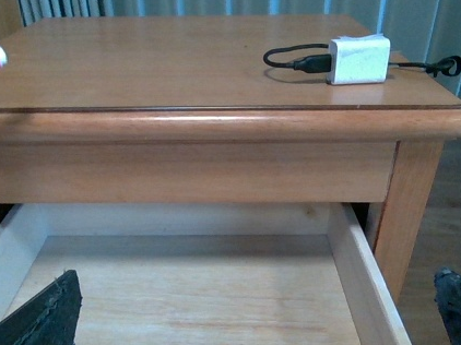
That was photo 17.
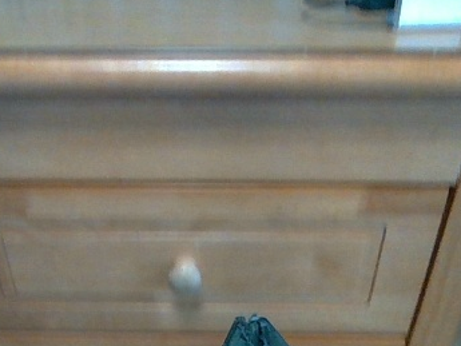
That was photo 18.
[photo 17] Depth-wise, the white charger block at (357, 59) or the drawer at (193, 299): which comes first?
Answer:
The white charger block.
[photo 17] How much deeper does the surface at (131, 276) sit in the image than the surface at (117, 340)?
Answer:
~0.065m.
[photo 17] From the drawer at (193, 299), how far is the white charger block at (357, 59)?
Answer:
~0.268m.
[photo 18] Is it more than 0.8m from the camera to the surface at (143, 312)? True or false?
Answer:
False.
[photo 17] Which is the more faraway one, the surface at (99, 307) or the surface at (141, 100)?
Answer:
The surface at (99, 307).
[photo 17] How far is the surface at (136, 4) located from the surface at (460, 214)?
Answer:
~1.005m.
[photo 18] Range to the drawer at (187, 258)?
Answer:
~0.393m.
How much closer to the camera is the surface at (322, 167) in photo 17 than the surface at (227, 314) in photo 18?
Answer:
0.058m.
